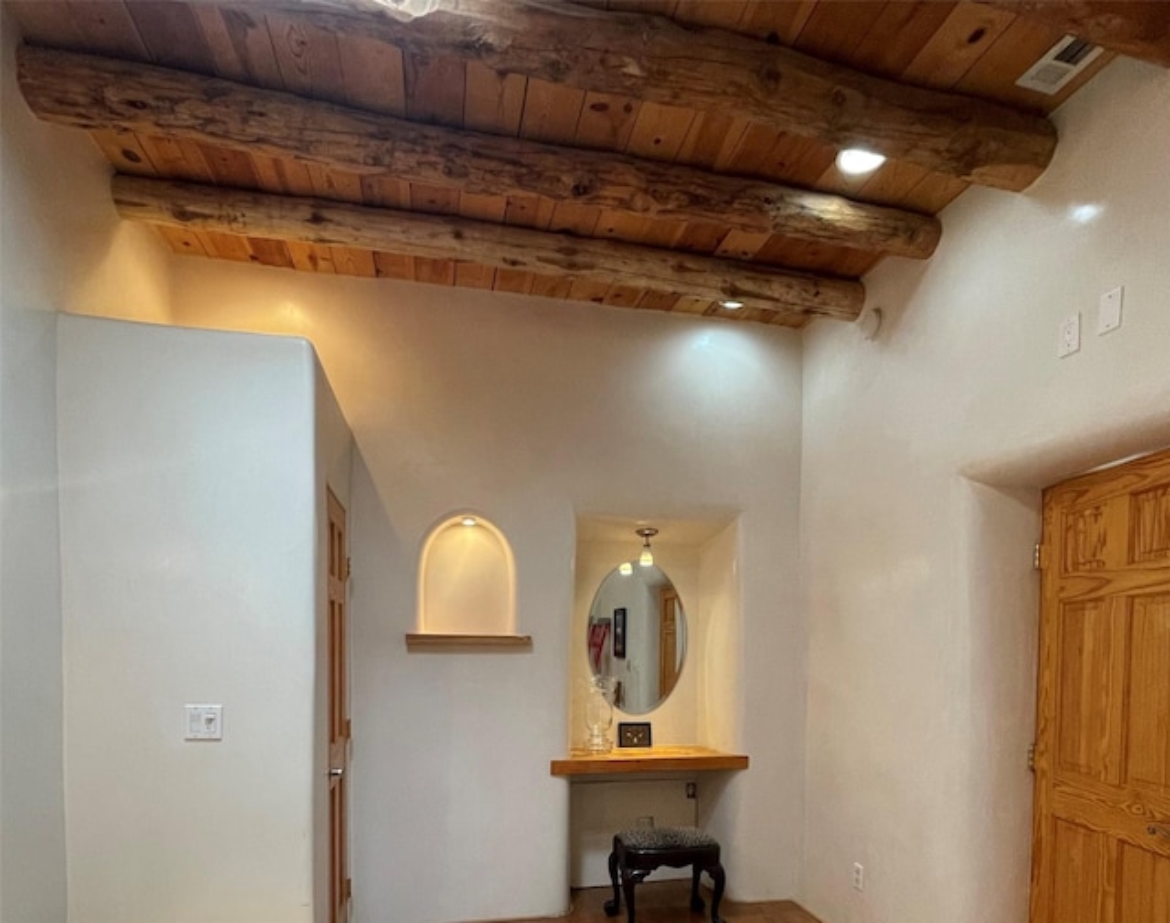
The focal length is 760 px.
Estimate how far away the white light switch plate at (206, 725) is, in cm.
232.2
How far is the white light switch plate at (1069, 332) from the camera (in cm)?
227.3
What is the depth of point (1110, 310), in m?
2.13
